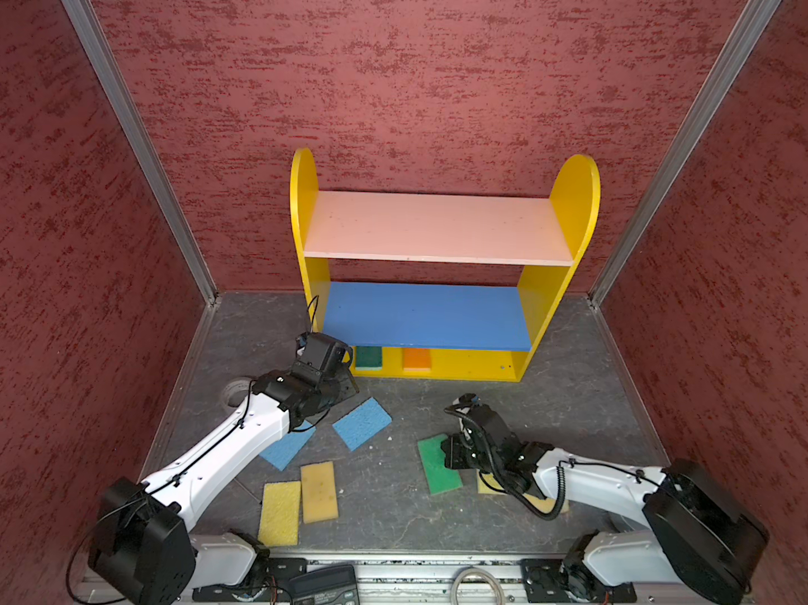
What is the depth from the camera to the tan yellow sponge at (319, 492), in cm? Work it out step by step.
Physical size ≈ 11.6 cm
Edge pixels: (317, 463), (321, 521)
Apparent size = √((321 - 317)² + (521 - 463)²) = 58 px
Focal length ≈ 400 px
Depth = focal length · physical size / apparent size = 400 · 11.6 / 58 = 80.0 cm
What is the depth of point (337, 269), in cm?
119.9
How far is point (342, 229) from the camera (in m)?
0.786
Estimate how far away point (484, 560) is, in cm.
78.4
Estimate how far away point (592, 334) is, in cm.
115.3
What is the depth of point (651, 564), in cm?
53.0
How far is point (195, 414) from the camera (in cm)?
96.4
